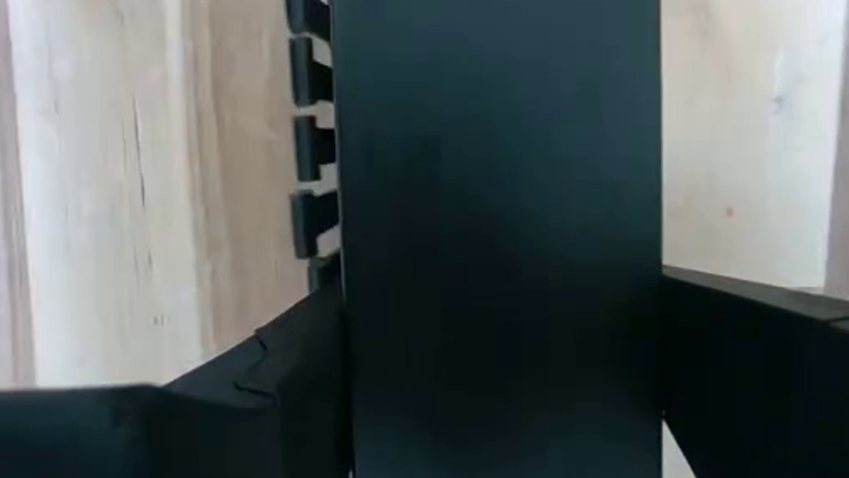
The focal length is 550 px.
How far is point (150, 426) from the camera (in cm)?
3.5
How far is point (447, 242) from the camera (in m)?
0.08
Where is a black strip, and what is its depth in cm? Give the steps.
Pixel: (309, 230)
Opposite edges: (315, 195), (315, 255)
Size in pixels = 255 − 195 = 60 px
Physical size ≈ 1.7 cm
Distance = focal length × physical size / size in pixels = 550 × 1.7 / 60 = 15.6 cm
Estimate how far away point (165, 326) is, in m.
0.16
